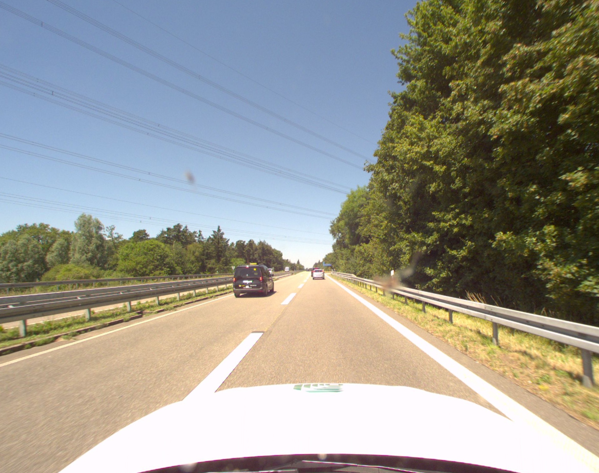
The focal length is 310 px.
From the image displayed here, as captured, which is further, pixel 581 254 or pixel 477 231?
pixel 477 231

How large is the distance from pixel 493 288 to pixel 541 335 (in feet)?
20.5

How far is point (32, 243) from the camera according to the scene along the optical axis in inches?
2999

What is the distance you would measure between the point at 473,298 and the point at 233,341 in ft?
30.1

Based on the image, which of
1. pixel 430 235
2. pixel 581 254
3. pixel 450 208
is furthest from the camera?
pixel 430 235

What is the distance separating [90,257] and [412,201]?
86.8 meters

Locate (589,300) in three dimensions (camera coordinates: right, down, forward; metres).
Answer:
(5.72, 1.24, 5.68)

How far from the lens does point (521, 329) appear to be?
4.69 meters

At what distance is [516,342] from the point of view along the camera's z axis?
19.9 feet

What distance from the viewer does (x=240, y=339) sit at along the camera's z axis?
22.1ft

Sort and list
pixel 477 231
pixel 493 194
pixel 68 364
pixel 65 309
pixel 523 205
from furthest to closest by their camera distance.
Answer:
pixel 477 231
pixel 493 194
pixel 65 309
pixel 523 205
pixel 68 364

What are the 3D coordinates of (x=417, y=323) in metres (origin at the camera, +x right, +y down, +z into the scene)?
(3.19, 2.32, 7.93)

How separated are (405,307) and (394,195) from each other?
5709 millimetres

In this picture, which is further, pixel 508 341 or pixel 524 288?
pixel 524 288

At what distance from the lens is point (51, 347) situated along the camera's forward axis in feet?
21.2

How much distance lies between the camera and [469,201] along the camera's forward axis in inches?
380

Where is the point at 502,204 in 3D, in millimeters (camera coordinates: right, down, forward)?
(6241, -951, 9262)

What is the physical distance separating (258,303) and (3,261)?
87015mm

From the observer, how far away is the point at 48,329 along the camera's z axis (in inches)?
307

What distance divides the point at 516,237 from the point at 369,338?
4.43m

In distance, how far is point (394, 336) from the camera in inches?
258

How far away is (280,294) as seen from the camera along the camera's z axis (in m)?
19.7

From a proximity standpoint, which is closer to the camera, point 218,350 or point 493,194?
point 218,350
